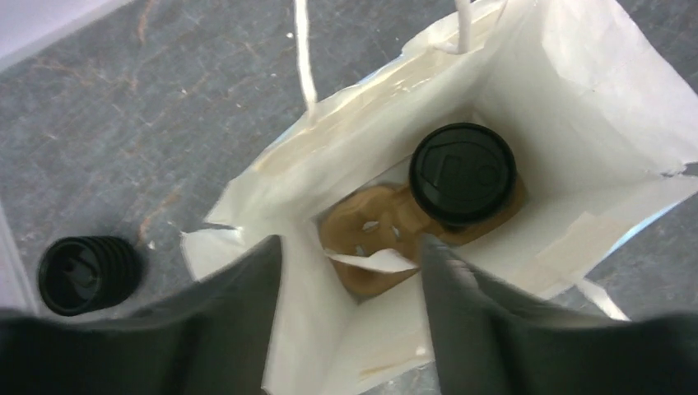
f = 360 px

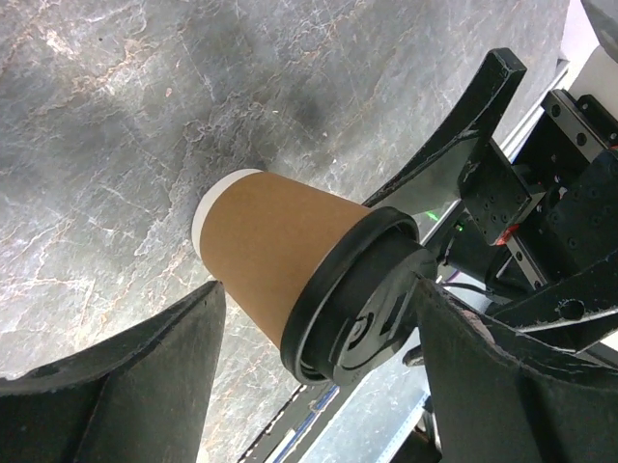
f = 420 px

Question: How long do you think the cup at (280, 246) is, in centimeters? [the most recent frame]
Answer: Around 12.0 centimetres, longest side.

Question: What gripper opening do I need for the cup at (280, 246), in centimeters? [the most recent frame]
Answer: Close to 7.4 centimetres.

